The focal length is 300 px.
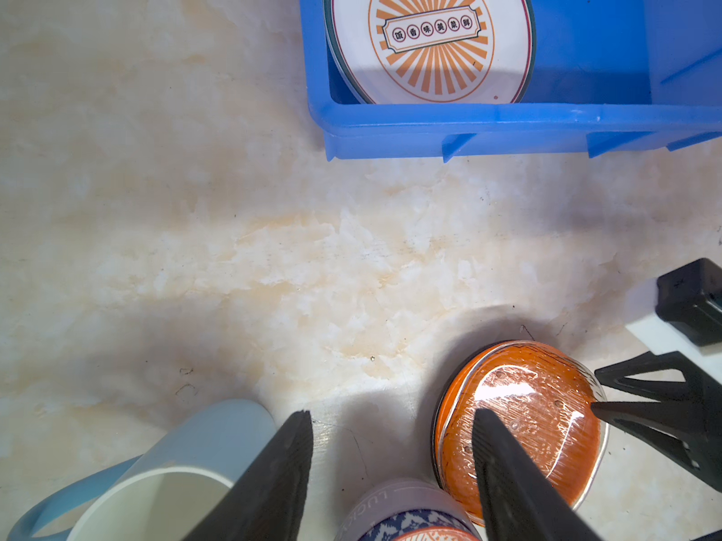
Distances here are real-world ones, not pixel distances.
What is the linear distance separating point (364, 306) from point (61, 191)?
0.769 ft

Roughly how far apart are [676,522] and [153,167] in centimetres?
58.3

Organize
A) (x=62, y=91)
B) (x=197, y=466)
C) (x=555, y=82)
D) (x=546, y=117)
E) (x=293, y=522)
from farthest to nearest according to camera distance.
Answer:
(x=555, y=82)
(x=62, y=91)
(x=546, y=117)
(x=197, y=466)
(x=293, y=522)

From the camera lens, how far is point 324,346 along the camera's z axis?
258 mm

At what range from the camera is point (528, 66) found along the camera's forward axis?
0.812 feet

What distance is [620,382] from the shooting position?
247 mm

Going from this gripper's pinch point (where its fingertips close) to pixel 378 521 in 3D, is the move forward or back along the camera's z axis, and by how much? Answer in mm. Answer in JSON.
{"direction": "forward", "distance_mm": 106}

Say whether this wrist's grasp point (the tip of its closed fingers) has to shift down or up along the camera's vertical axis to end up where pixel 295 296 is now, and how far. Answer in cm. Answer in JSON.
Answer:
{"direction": "up", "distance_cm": 2.8}

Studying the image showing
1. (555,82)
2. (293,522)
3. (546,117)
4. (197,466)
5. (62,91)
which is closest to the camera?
(293,522)

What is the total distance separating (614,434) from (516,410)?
0.425ft

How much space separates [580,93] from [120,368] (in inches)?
18.12

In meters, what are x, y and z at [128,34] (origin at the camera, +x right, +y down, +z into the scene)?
(-0.174, -0.167, 0.241)

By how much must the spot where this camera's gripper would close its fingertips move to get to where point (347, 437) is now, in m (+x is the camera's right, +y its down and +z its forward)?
(-0.018, 0.083, 0.165)

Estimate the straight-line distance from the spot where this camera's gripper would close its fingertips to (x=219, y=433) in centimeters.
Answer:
12.3

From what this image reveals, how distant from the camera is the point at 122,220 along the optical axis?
0.794ft

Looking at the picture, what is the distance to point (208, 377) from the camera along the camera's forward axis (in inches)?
9.80

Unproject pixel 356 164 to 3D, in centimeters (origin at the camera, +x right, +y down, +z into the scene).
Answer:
(-0.2, -8.5, 26.0)

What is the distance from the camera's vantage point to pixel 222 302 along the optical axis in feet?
0.82

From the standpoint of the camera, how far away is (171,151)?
0.802 ft

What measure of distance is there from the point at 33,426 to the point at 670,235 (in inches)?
22.74

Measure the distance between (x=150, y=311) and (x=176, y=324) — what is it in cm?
2.0

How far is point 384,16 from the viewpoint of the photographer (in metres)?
0.24

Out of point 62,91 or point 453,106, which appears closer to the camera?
point 453,106

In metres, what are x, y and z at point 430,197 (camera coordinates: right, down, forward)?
(0.063, -0.062, 0.267)

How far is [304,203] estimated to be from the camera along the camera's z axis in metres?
0.26

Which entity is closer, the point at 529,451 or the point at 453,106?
the point at 453,106
